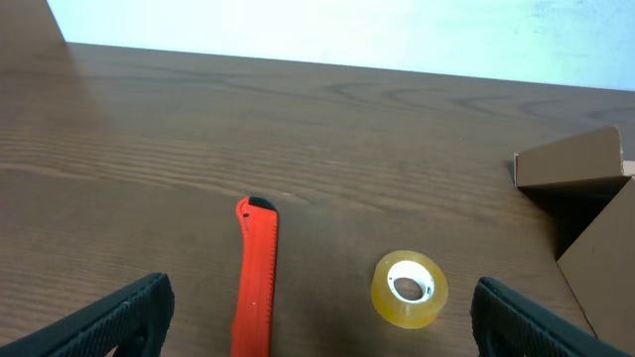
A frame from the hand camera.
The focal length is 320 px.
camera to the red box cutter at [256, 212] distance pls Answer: About 28.3 centimetres.
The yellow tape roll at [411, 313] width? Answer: About 5.3 centimetres.
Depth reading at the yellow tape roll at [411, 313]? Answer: About 22.3 centimetres.
